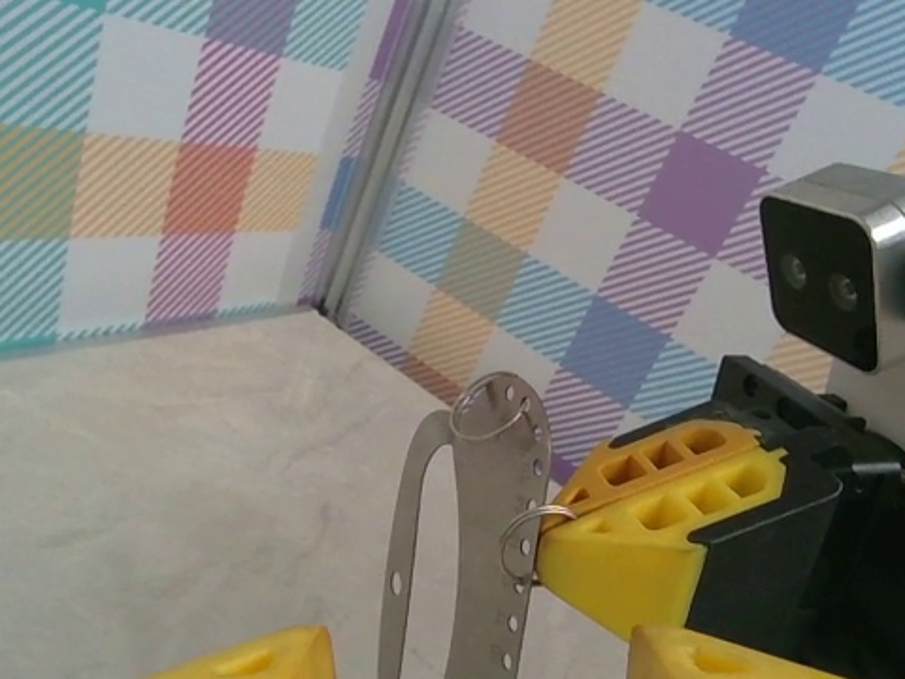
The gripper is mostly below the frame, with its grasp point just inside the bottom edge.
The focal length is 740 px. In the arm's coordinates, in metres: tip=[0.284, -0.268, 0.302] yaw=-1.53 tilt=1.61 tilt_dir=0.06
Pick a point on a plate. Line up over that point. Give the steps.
Plate: pixel (466, 630)
Spot straight below the gripper: below the picture
Gap right in the picture ≈ 0.022 m
Gap up in the picture ≈ 0.084 m
Picture right, in the arm's axes = (cos(yaw), sin(yaw)) = (cos(-1.53), sin(-1.53)) = (0.041, -0.999)
Picture up, in the arm's axes = (-sin(yaw), cos(yaw)) = (0.999, 0.041)
Move = gap right * picture right + gap up * picture up = 0.022 * (0.041, -0.999) + 0.084 * (0.999, 0.041) = (0.085, -0.019) m
New position = tip + move = (0.284, -0.268) + (0.085, -0.019) = (0.369, -0.287) m
Length of the move = sqrt(0.085^2 + (-0.019)^2) = 0.087 m
Lined up before moving (within 0.02 m)? 0.087 >= 0.02, so no
